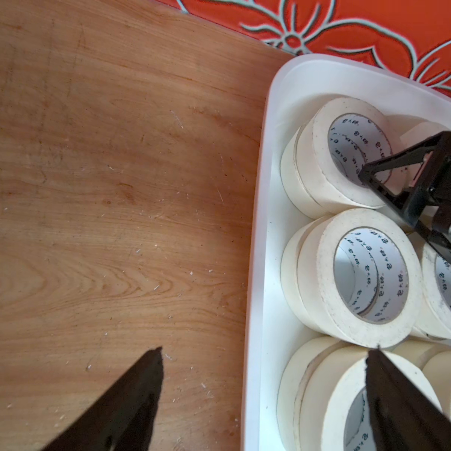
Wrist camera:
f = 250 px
Distance from the fingertips to the roll at (358, 264): 22 cm.
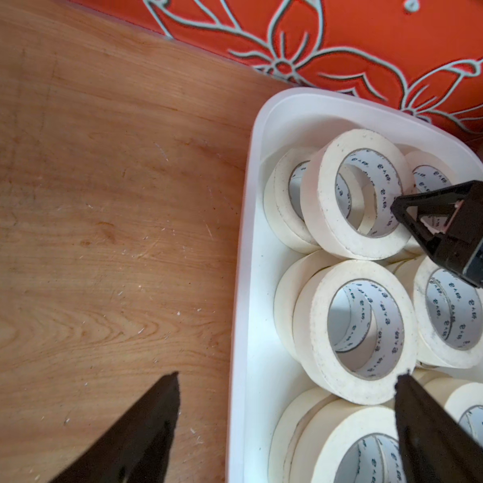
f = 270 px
Distance from the fingertips to the roll at (363, 384): 16 cm.
